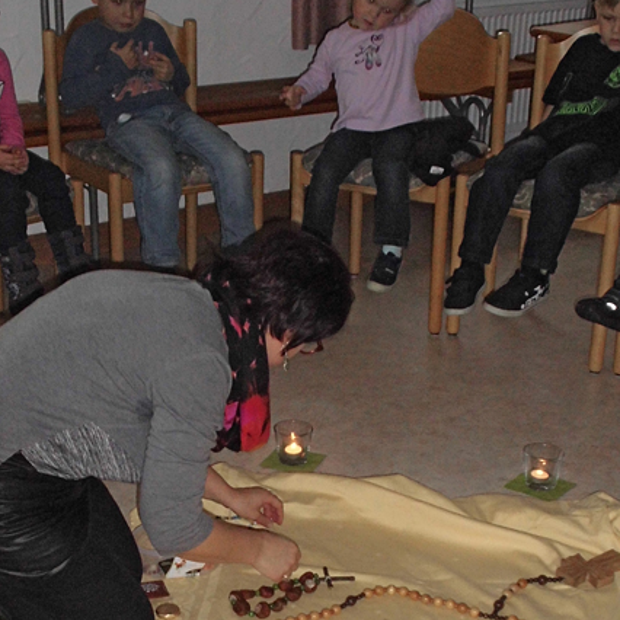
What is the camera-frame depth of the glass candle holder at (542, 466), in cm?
246.1
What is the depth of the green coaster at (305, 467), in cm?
264.1
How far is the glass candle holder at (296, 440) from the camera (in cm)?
261.5
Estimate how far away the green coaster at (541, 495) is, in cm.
250.0
